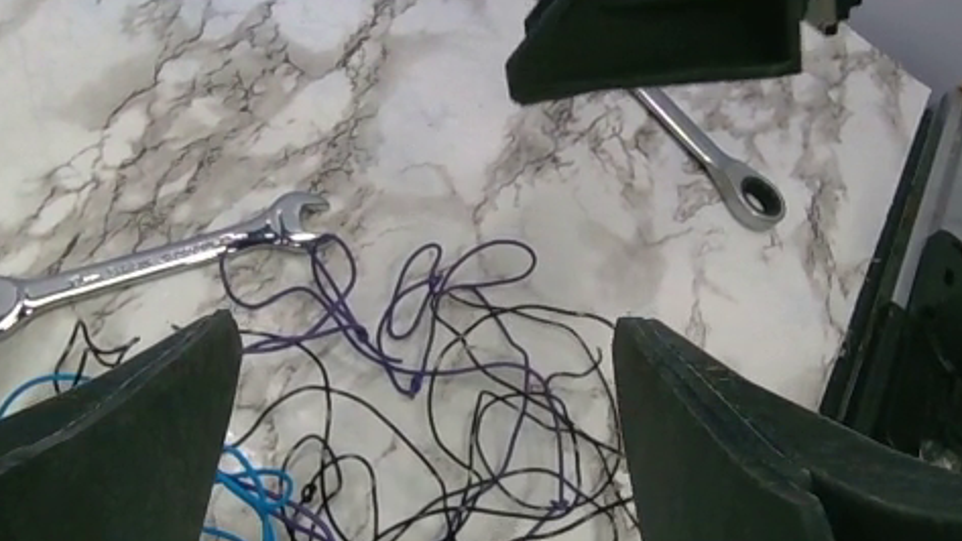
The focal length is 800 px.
Distance of the wrench @ <747, 190> from the gripper fingertips?
a) 14.9 inches
b) 4.0 inches
c) 7.7 inches
-> a
Distance of the small spanner @ <19, 299> from the gripper fingertips?
a) 13.1 inches
b) 21.2 inches
c) 8.0 inches
d) 34.5 inches
-> c
